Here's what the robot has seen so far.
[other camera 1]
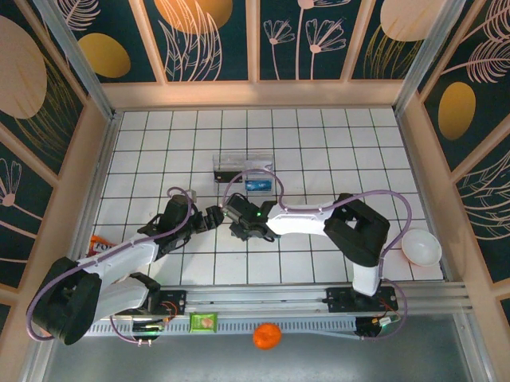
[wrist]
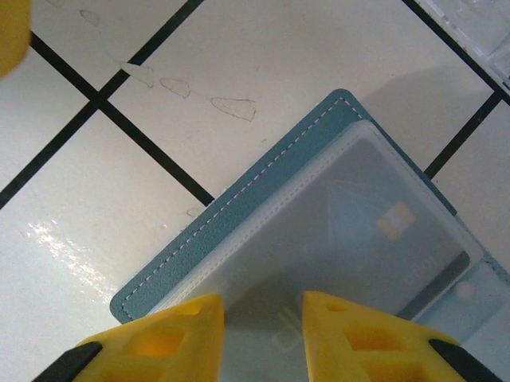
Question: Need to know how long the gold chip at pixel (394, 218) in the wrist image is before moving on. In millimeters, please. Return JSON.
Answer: {"answer_mm": 12}

